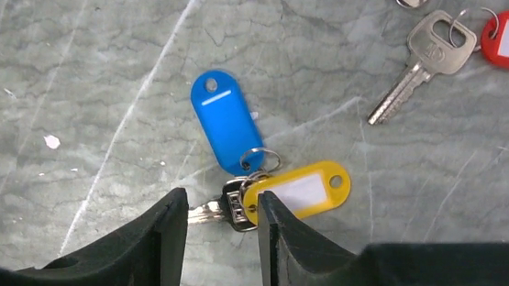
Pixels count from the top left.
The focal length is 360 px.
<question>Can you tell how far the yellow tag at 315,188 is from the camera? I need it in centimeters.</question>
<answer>about 16.1 centimeters</answer>
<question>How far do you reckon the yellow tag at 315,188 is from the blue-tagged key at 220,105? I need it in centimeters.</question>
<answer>about 5.6 centimeters</answer>
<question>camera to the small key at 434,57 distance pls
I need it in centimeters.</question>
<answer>about 14.9 centimeters</answer>
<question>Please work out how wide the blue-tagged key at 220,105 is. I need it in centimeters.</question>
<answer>about 2.1 centimeters</answer>
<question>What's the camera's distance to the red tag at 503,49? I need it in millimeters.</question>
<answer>about 142 millimeters</answer>
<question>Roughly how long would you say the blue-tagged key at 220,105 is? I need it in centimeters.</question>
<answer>about 4.9 centimeters</answer>
